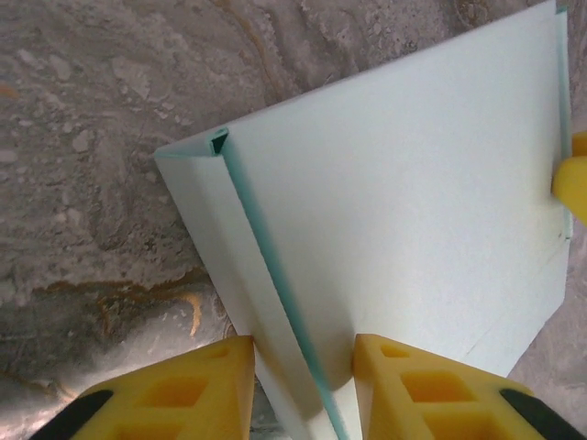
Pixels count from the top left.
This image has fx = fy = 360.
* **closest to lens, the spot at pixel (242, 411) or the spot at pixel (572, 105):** spot at pixel (242, 411)
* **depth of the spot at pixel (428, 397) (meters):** 0.072
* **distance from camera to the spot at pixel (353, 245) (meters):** 0.091
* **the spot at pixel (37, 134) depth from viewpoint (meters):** 0.083
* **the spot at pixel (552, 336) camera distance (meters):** 0.287
